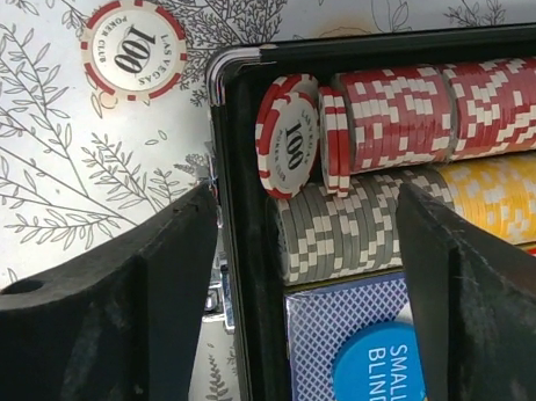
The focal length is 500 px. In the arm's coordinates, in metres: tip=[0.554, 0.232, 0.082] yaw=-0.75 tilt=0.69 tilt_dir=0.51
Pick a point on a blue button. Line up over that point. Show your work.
Blue button: at (377, 376)
Going straight down, the gripper lands at: (285, 161)
Offset right in the picture ~ 0.042 m
Offset up in the picture ~ -0.107 m
Picture right, in the arm's axes = (cos(yaw), sin(yaw)) = (cos(-0.75), sin(-0.75)) = (0.732, -0.682)
Picture up, in the arm's axes = (-sin(yaw), cos(yaw)) = (0.682, 0.732)
Move = offset right * picture right + offset up * picture up = 0.042 * (0.732, -0.682) + (-0.107) * (0.682, 0.732) = (-0.042, -0.107) m
Target = tip + move = (0.554, 0.232) + (-0.042, -0.107) = (0.512, 0.125) m
Length of the move = sqrt((-0.042)**2 + (-0.107)**2) = 0.115 m
Lined up already (within 0.02 m)? 0.115 >= 0.02, so no
